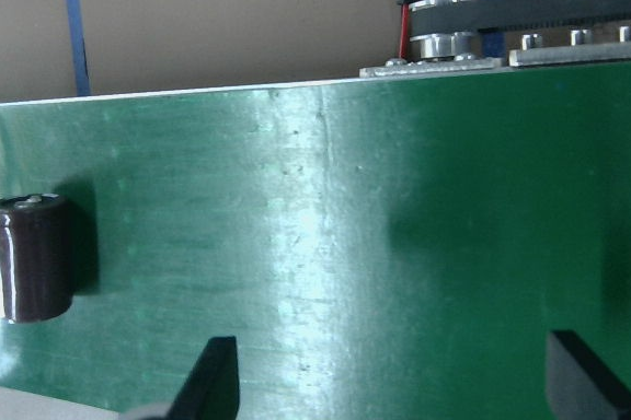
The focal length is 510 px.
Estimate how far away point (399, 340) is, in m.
0.188
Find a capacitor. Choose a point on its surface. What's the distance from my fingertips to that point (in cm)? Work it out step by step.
Where the fingertips would meet: pixel (389, 344), depth ≈ 16.0 cm
Capacitor: pixel (35, 283), depth ≈ 22.5 cm
Forward = object depth − fingertip depth = 22.5 − 16.0 = 6.5 cm
Right of the fingertips ≈ -15.4 cm
Down from the fingertips ≈ -0.2 cm
Distance = √(forward² + right² + down²) = √(6.5² + (-15.4)² + (-0.2)²) = 16.7 cm
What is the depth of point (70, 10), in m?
0.302
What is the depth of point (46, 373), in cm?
25.5
